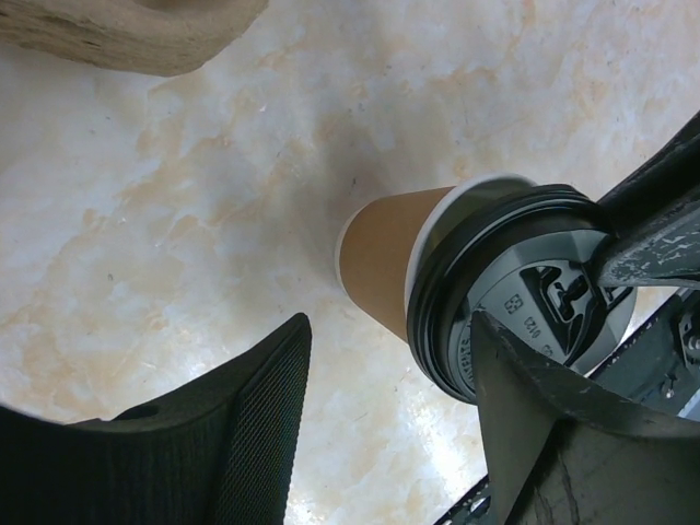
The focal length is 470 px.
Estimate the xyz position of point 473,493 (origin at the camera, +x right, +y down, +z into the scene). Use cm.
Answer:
(8.8, 16.5, 32.9)

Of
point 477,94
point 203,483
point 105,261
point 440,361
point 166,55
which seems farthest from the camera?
point 477,94

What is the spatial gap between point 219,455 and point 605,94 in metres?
0.367

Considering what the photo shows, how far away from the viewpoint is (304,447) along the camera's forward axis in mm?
262

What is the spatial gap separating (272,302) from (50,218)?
9.9cm

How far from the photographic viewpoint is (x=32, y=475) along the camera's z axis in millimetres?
40

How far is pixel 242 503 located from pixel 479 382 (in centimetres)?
7.1

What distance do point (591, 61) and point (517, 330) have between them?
257 millimetres

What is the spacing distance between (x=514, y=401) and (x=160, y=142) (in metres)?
0.181

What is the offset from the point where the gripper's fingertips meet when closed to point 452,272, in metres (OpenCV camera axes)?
(0.021, -0.016, 0.005)

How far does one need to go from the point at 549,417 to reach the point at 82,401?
0.667 ft

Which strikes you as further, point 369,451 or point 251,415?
point 369,451

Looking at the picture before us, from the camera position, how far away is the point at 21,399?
20.0 centimetres

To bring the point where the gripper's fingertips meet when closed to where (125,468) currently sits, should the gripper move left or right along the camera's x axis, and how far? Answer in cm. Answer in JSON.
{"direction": "left", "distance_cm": 3.6}

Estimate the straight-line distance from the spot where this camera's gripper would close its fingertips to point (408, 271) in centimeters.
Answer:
2.5

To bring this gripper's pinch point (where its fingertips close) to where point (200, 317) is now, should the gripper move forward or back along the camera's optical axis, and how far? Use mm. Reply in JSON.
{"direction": "forward", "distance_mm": 79}

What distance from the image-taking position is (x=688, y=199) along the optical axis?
0.456 ft

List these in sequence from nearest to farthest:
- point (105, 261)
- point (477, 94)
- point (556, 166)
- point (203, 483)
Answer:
point (203, 483) → point (105, 261) → point (477, 94) → point (556, 166)

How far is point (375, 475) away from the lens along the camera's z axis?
11.29 inches

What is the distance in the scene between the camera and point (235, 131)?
22.2cm

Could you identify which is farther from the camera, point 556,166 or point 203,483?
point 556,166

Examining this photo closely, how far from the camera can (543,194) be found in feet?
0.510

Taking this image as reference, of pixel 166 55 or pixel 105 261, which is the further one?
pixel 105 261

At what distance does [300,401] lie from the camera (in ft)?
0.431

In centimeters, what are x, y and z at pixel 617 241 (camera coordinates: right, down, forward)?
(9.0, -0.7, 15.2)

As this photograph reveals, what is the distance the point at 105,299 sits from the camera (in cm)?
20.9

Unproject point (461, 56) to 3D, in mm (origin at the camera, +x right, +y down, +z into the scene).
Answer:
(65, -121, 271)
